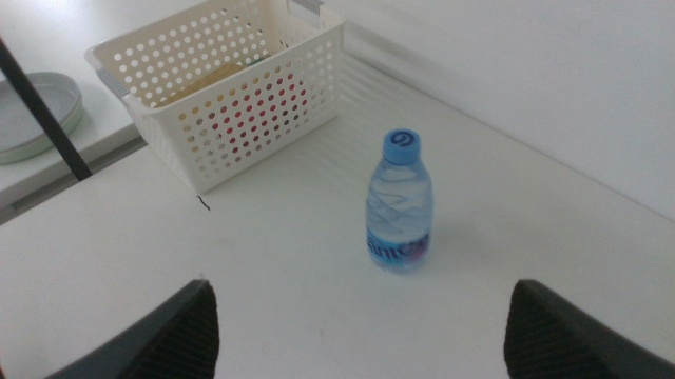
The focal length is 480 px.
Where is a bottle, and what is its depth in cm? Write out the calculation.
Location: (399, 204)
Edges: (367, 201), (432, 201)
Apparent size = 432 − 367 = 65 px
Actual size ≈ 6.0 cm
Distance = focal length × actual size ÷ apparent size = 480 × 6.0 ÷ 65 = 44.3 cm
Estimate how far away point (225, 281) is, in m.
0.512
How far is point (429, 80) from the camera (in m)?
0.703
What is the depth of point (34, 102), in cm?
52.9
